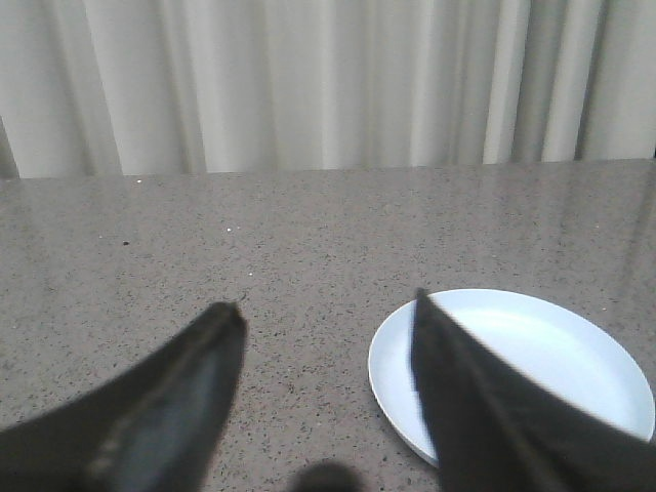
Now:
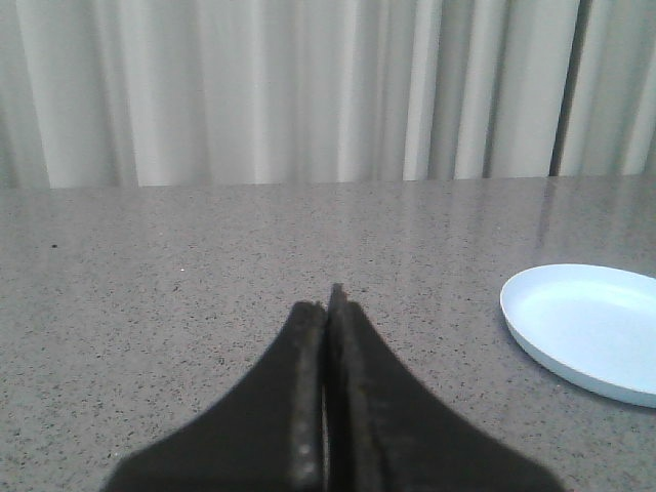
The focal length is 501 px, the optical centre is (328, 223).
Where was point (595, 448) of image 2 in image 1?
out of view
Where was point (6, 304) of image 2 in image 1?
[81, 311]
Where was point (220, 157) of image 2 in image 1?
[287, 141]
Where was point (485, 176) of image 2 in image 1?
[578, 158]
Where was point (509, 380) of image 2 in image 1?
hidden
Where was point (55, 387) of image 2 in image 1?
hidden
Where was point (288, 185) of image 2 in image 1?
[357, 170]
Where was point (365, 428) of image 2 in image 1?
on the gripper
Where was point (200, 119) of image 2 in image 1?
[266, 103]
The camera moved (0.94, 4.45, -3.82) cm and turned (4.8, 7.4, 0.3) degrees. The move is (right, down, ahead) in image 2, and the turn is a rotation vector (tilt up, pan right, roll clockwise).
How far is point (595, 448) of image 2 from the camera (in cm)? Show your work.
In image 1: out of view, so can't triangulate
Depth by eye ≈ 31.2 cm
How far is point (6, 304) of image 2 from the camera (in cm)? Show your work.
In image 1: (81, 311)
Lens distortion: small
Without the rotation = (81, 311) rotated by (-4.8, -7.4, -0.3) degrees = (-11, 365)
Shift in y = 365 - 304 = 61 px
Pixels from centre = 365 - 223 = 142 px
Depth = (focal length × move down - pixels from centre × move ahead) / shift = (501 × 4.45 - 142 × (-3.82)) / 61 = (2229.45 - (-542.44)) / 61 = 2771.89 / 61 = 45.4 cm
